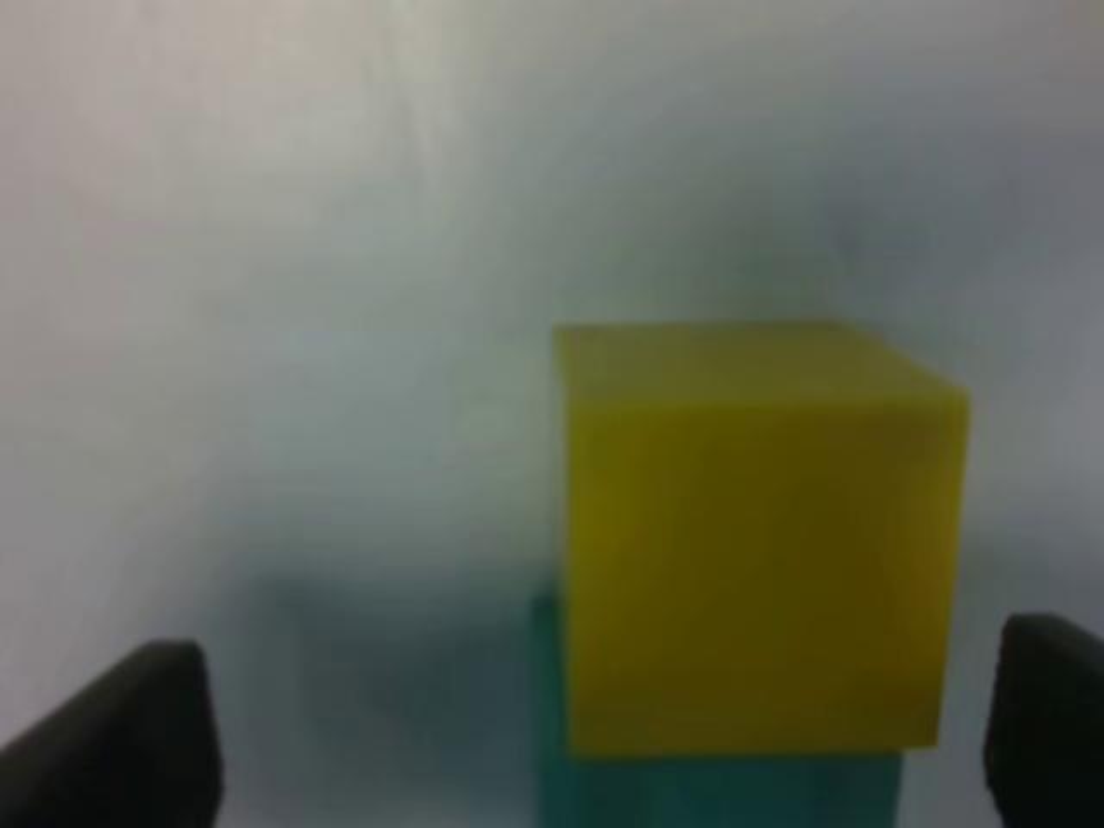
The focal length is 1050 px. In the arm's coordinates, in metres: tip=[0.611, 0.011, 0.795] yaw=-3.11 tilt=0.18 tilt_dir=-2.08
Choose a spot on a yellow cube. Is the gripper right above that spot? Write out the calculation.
Yellow cube: at (751, 535)
Where the gripper would land: (577, 676)
Gap right in the image ≈ 0.016 m
Gap up in the image ≈ 0.022 m
Image right, in the arm's axes = (cos(yaw), sin(yaw)) = (cos(-3.11), sin(-3.11)) = (-1.000, -0.032)
Image up, in the arm's axes = (-sin(yaw), cos(yaw)) = (0.032, -1.000)
Move = gap right · image right + gap up · image up = 0.016 · (-1.000, -0.032) + 0.022 · (0.032, -1.000) = (-0.015, -0.023) m
Goal = tip + move = (0.611, 0.011) + (-0.015, -0.023) = (0.596, -0.012) m
Length of the move = √((-0.015)² + (-0.023)²) = 0.027 m
Lined up (within 0.02 m)? 0.027 ≥ 0.02, so no
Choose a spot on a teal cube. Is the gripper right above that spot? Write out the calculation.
Teal cube: at (725, 789)
Where the gripper would land: (577, 676)
Gap right in the image ≈ 0.015 m
Gap up in the image ≈ -0.009 m
Image right, in the arm's axes = (cos(yaw), sin(yaw)) = (cos(-3.11), sin(-3.11)) = (-1.000, -0.032)
Image up, in the arm's axes = (-sin(yaw), cos(yaw)) = (0.032, -1.000)
Move = gap right · image right + gap up · image up = 0.015 · (-1.000, -0.032) + (-0.009) · (0.032, -1.000) = (-0.015, 0.009) m
Goal = tip + move = (0.611, 0.011) + (-0.015, 0.009) = (0.596, 0.020) m
Length of the move = √((-0.015)² + 0.009²) = 0.017 m
Lined up (within 0.02 m)? 0.017 < 0.02, so yes
